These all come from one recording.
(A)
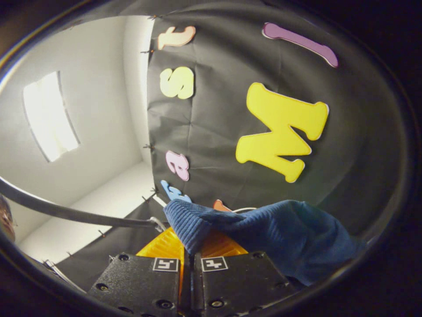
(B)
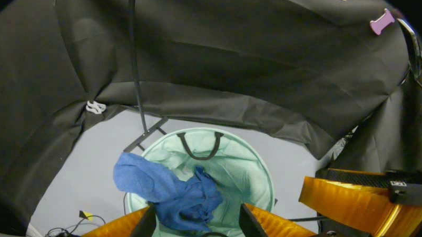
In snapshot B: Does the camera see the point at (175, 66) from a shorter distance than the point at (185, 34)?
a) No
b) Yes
a)
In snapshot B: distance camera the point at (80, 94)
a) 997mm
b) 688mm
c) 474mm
b)
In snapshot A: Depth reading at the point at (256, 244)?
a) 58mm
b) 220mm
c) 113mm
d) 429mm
c)
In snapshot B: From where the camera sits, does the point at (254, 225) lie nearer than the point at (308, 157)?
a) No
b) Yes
b)
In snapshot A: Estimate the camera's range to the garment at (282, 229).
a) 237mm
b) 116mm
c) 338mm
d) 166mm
b)
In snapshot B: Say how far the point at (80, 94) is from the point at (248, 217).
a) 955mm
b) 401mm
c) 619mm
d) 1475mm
a)
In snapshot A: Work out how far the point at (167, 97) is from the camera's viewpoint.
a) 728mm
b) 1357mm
a)
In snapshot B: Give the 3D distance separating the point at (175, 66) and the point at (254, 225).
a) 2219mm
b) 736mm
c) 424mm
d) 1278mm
b)
